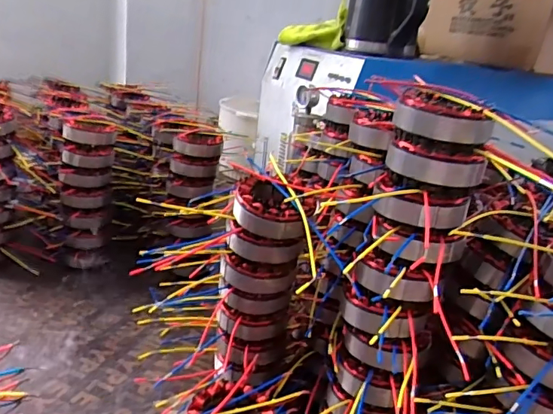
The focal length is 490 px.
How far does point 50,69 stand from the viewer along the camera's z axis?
5.979 ft

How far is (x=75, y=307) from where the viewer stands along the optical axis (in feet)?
2.569

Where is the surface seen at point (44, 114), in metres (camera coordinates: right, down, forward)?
(-0.428, -0.172, 0.903)

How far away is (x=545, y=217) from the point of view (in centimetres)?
51.8

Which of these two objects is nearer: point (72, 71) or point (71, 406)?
point (71, 406)

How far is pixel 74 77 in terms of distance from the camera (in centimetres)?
183.9

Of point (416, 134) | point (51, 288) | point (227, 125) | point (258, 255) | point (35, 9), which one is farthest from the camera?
point (35, 9)

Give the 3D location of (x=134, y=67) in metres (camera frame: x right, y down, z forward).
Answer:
(-0.457, -0.450, 1.576)

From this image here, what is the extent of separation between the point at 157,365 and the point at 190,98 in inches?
44.28

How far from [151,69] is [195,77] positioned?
0.470 feet

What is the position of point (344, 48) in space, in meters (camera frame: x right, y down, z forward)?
(0.136, -0.317, 0.979)

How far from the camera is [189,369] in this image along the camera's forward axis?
0.683 metres

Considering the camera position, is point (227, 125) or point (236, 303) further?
point (227, 125)

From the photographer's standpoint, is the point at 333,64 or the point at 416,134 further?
the point at 333,64

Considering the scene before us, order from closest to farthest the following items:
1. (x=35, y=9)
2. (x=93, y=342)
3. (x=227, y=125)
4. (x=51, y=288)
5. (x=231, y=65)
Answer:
(x=93, y=342) < (x=51, y=288) < (x=227, y=125) < (x=231, y=65) < (x=35, y=9)

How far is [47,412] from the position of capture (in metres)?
0.576

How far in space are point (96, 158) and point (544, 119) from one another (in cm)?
97.8

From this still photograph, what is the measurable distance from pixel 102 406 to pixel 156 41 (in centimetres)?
123.6

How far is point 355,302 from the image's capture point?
47.5 cm

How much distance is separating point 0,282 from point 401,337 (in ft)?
2.255

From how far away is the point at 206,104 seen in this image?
1.617 metres

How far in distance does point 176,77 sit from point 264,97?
562 millimetres

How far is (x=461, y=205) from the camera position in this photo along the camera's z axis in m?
0.450
